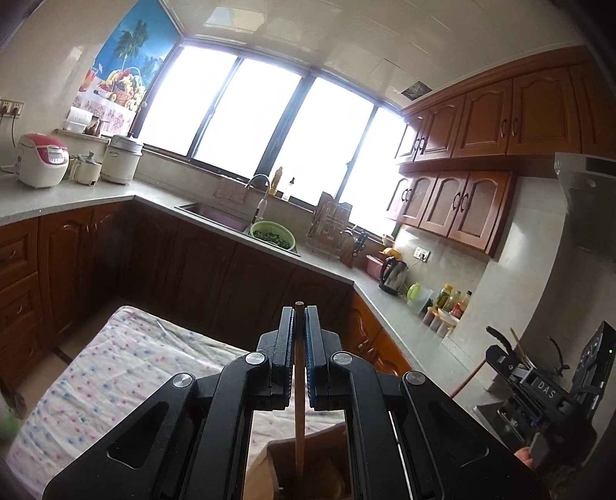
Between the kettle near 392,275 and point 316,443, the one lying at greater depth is the kettle near 392,275.
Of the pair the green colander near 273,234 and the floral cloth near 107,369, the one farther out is the green colander.
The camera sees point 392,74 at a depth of 4.3 ft.
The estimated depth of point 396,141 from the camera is 6.0 ft.
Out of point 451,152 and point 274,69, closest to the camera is point 451,152.
